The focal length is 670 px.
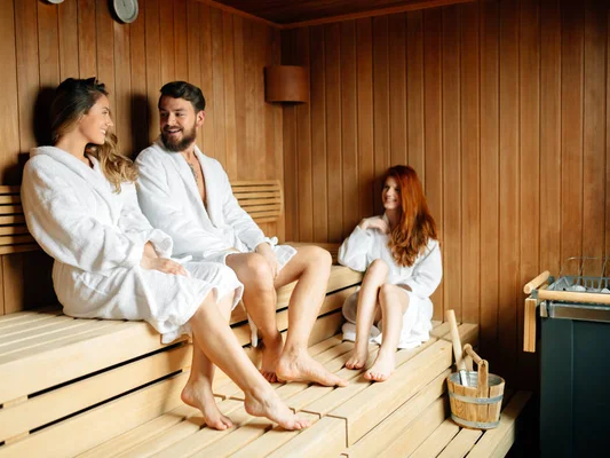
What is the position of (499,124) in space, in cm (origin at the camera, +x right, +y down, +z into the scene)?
(101, -54, 346)

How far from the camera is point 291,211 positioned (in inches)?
162

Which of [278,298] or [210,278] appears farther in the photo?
[278,298]

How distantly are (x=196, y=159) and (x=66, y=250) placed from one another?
3.24ft

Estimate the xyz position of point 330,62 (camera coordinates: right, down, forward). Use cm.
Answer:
(15, -98, 391)

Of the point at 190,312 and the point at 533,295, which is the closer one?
the point at 190,312

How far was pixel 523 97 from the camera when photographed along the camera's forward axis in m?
3.39

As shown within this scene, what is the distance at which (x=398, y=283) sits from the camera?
340 centimetres

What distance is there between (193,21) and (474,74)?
1478mm

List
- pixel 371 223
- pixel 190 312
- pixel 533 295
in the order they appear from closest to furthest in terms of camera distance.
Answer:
pixel 190 312 → pixel 533 295 → pixel 371 223

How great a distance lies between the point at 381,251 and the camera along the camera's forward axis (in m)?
3.51

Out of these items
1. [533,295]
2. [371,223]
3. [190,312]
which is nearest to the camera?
[190,312]

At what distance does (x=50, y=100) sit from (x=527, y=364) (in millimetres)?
2626

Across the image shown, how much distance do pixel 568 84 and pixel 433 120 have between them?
0.70m

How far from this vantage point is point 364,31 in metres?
3.79

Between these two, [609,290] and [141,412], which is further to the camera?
[609,290]

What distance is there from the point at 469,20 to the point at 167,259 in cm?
212

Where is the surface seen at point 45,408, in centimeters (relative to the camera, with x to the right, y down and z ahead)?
(-74, 51, 188)

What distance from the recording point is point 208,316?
2167 millimetres

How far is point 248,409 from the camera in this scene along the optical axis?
212 cm

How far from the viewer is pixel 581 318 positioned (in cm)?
280

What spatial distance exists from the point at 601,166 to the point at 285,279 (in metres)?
1.65

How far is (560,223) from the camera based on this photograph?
334cm
